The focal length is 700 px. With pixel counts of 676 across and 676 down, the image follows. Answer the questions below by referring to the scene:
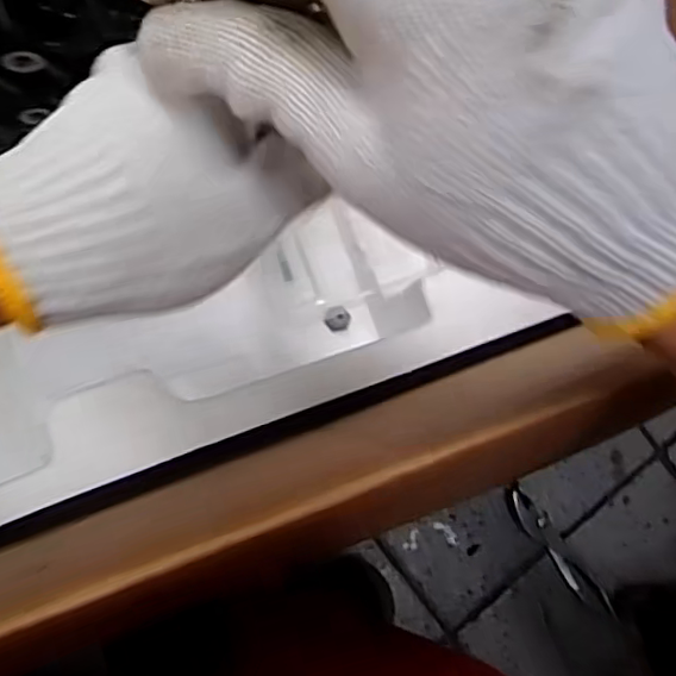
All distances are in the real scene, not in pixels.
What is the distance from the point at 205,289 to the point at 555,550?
0.636 meters

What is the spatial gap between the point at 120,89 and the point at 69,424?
12.72 inches

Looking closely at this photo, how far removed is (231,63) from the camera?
17.4cm

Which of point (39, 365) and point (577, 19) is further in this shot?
point (39, 365)

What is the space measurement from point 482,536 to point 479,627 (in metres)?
0.094

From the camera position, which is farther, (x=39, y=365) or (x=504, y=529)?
(x=504, y=529)

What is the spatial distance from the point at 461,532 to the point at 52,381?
436mm

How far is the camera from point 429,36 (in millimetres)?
139

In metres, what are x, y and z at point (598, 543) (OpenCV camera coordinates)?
(0.282, 0.223, 0.764)

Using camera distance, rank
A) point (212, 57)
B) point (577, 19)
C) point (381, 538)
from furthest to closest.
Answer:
point (381, 538), point (212, 57), point (577, 19)

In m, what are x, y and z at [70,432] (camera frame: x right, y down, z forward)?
(-0.181, 0.064, 0.477)

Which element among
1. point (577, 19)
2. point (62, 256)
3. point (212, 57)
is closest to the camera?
point (577, 19)

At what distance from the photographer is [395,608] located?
70.9cm

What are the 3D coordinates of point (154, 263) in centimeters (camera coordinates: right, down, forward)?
(-5.4, -2.2, 20.6)

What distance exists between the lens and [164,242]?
0.205 metres

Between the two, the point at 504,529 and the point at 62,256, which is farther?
the point at 504,529

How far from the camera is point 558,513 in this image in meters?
0.754

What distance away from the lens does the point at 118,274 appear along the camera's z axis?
0.672ft

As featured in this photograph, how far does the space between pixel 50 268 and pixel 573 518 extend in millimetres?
685

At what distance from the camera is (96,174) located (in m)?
0.198

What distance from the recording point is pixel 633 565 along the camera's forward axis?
0.758 metres

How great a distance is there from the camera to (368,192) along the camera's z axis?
0.179 meters
